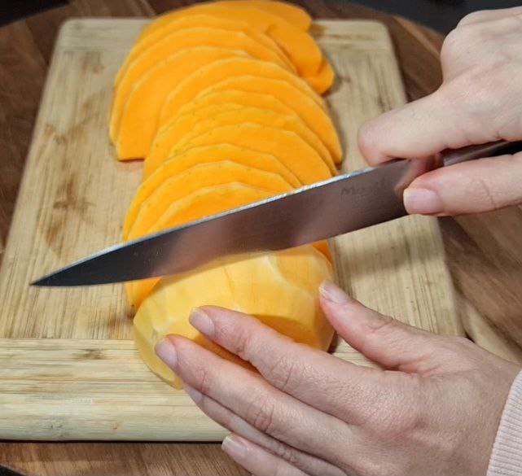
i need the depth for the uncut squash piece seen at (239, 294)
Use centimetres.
53.0 cm.
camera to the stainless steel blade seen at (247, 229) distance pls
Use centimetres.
52.8 cm.
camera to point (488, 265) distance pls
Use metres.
0.625 m.
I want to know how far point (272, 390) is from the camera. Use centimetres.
48.7 cm.
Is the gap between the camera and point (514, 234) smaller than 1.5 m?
Yep.
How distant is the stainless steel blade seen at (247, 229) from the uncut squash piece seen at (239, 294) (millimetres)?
31 mm.
